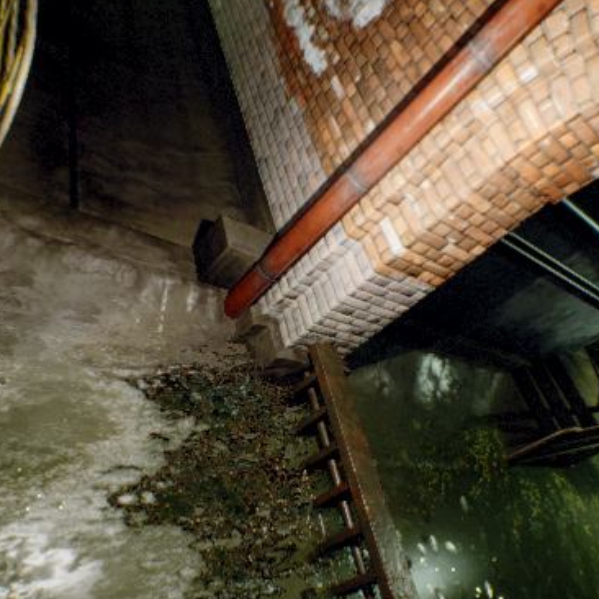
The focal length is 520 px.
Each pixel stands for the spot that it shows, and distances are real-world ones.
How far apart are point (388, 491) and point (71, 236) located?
3.54m

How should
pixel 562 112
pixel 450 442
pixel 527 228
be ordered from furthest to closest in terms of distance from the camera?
pixel 450 442
pixel 527 228
pixel 562 112

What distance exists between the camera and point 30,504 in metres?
3.02

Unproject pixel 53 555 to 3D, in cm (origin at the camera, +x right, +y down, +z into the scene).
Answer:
(-139, 145, 291)

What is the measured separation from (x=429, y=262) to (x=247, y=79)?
3.13 meters

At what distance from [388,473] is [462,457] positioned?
4.18 ft

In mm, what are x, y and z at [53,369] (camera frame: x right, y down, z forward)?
(-1531, 439, 3255)

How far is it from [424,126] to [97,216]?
2.37m

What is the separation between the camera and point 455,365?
6414mm

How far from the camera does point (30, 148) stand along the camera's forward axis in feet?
14.0

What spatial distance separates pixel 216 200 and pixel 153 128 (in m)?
1.12

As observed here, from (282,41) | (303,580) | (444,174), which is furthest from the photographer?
(282,41)

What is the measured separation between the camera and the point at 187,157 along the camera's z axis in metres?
5.13

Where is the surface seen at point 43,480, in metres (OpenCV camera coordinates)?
(-1.55, 1.10, 3.13)

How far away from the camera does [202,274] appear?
13.6 feet

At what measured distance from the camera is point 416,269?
12.4 ft

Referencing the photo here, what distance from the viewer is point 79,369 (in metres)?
3.37

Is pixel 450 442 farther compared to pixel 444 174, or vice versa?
pixel 450 442

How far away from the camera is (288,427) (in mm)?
4328

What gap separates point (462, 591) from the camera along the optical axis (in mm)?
4714

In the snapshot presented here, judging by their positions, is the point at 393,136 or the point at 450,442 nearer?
the point at 393,136

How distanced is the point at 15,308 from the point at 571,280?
5291 millimetres

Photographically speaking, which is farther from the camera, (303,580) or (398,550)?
(303,580)
